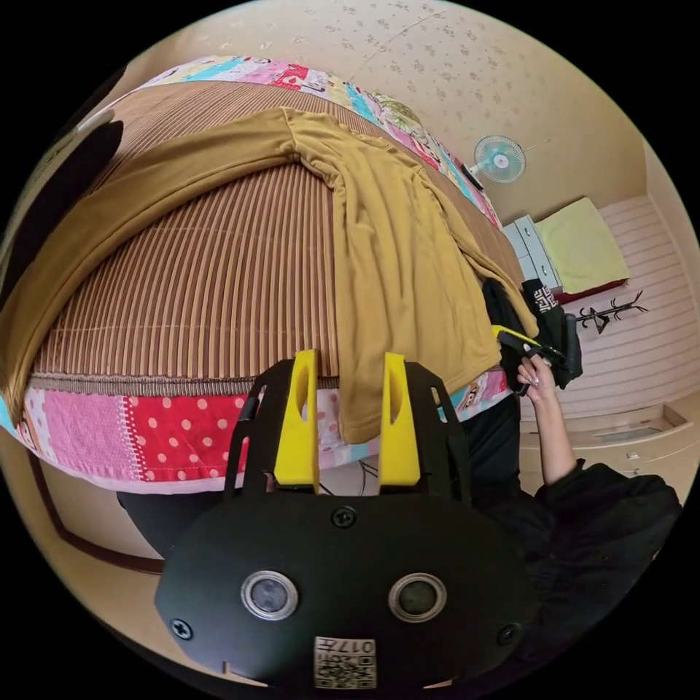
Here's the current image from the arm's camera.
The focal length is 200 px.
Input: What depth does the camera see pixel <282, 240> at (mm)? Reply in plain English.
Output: The camera is separated from pixel <282, 240> by 230 mm.
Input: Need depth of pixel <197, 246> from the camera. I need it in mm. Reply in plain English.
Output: From the lens, pixel <197, 246> is about 170 mm away.
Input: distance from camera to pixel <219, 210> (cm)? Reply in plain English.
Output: The depth of pixel <219, 210> is 18.6 cm.
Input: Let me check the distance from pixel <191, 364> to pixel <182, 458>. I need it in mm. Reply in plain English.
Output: The vector from pixel <191, 364> to pixel <182, 458> has a length of 96 mm.
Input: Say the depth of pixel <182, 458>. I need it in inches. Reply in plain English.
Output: From where the picture was taken, pixel <182, 458> is about 5.8 in away.
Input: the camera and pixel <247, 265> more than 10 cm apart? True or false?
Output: true
